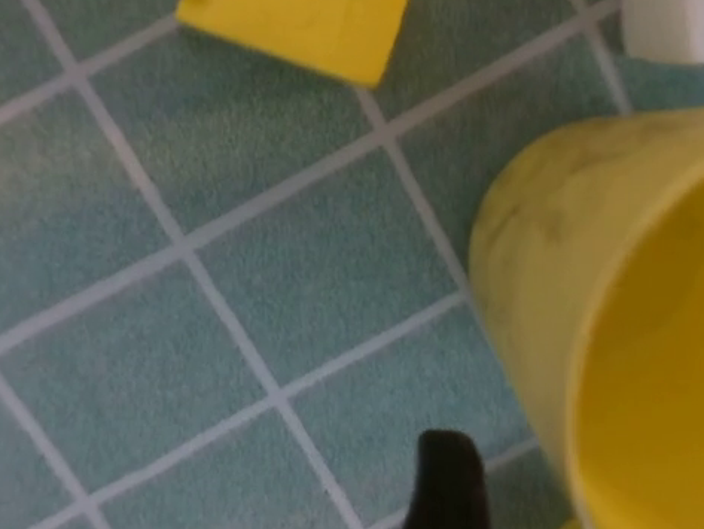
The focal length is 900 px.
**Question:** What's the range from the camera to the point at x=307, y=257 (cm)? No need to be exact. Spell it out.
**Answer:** Twenty centimetres

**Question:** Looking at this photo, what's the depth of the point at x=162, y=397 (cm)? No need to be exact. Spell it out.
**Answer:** Twenty centimetres

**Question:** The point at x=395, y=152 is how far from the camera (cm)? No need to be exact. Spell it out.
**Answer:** Twenty centimetres

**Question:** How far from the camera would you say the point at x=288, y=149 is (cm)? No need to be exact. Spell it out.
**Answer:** Twenty centimetres

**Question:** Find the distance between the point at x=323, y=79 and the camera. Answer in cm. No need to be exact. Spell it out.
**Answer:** Twenty centimetres

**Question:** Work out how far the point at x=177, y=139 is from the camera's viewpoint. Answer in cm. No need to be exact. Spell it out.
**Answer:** Twenty centimetres

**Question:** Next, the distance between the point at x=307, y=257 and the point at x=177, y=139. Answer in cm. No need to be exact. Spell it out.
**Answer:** Four centimetres

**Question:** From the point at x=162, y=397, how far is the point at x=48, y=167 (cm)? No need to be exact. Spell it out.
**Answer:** Six centimetres

